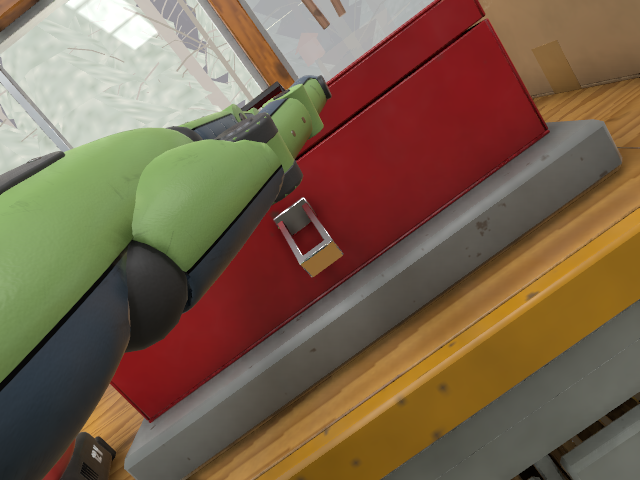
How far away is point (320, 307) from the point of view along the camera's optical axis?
33.4 cm

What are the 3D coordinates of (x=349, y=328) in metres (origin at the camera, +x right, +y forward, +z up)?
(0.022, 0.317, -0.065)

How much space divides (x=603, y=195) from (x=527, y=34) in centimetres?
32.1

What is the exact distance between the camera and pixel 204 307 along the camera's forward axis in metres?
0.34

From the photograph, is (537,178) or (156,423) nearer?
(537,178)

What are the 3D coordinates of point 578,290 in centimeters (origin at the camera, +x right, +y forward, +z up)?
(15.5, 25.8, -3.0)

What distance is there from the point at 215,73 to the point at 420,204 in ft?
44.77

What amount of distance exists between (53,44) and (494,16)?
29.614ft

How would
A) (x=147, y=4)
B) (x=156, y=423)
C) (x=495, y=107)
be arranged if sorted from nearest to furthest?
(x=495, y=107), (x=156, y=423), (x=147, y=4)

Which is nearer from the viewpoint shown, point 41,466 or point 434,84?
point 41,466

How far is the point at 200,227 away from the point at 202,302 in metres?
0.27

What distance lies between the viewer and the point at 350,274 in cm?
34.5

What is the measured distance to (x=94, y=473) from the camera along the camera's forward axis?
1.339ft

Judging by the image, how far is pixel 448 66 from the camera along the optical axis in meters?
0.32

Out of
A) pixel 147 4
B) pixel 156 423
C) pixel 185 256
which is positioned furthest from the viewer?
pixel 147 4

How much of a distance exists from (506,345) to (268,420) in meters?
0.19

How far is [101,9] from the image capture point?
9074mm

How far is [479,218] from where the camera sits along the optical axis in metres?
0.31

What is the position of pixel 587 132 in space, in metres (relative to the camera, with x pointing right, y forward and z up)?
(0.189, 0.305, 0.076)

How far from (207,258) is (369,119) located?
257mm

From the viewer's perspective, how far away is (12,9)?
1.06 meters

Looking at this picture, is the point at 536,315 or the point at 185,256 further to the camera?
the point at 536,315

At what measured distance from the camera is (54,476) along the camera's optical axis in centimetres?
37.0
